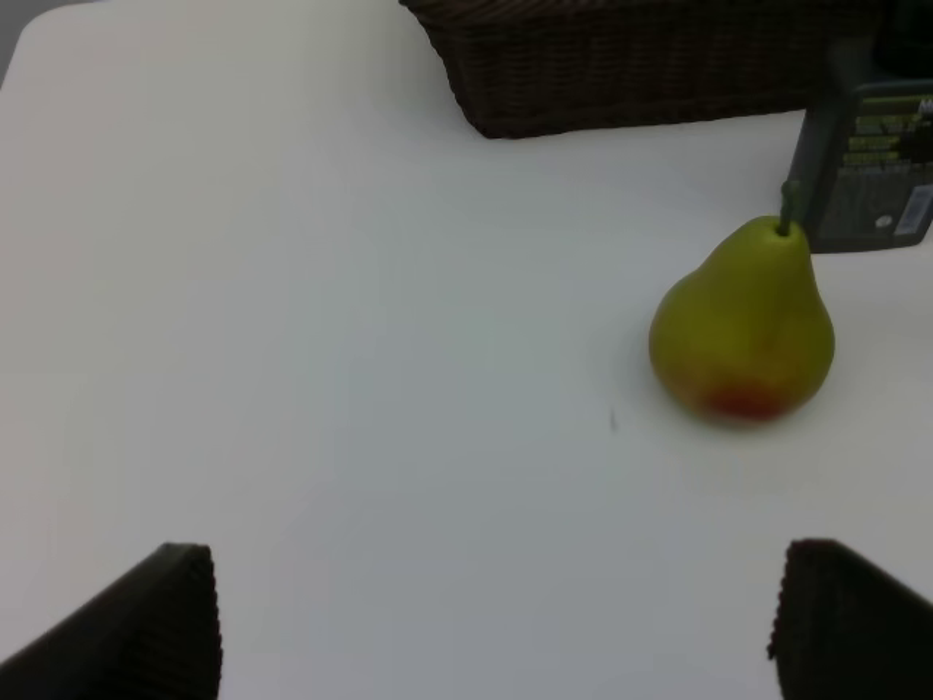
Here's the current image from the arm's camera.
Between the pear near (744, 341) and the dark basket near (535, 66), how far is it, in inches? Roughly 7.8 inches.
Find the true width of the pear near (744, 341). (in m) Approximately 0.067 meters.
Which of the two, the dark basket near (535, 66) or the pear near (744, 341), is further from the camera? The dark basket is further away.
